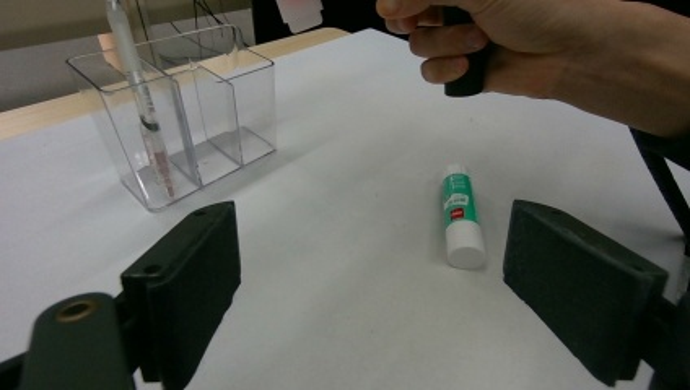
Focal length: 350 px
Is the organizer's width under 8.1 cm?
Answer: No.
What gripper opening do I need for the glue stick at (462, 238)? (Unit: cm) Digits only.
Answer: 2.2
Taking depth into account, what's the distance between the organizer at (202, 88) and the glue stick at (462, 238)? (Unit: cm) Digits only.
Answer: 21.1
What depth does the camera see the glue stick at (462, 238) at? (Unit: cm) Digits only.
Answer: 24.8
